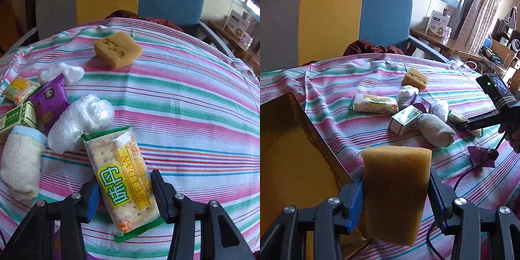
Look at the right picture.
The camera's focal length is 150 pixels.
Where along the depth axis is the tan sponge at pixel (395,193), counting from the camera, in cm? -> Roughly 10.0cm.
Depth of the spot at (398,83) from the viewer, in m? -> Roughly 0.446m.
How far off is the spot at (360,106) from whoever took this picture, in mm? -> Roughly 307mm.
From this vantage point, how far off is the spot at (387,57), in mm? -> Roughly 508mm.
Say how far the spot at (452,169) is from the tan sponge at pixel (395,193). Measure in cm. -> Roughly 20.2cm.
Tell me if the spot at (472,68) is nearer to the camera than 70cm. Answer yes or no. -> No.
